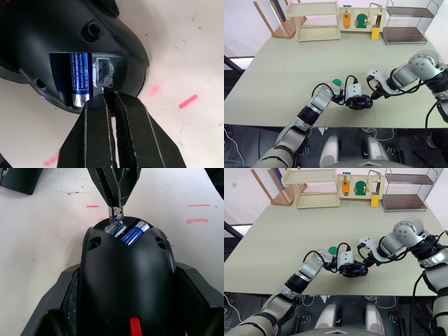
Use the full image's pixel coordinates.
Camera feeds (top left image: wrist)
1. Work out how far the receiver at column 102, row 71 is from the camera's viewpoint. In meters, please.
That's 0.114 meters.
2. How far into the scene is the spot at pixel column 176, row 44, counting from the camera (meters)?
It's roughly 0.125 meters from the lens.
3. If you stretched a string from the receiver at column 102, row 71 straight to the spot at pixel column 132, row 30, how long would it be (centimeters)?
About 3.1 centimeters, straight-line.
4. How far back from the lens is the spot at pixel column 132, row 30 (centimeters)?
Approximately 12.6 centimeters.
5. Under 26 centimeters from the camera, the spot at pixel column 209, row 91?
yes
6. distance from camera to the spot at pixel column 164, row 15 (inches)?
4.8 inches or so.
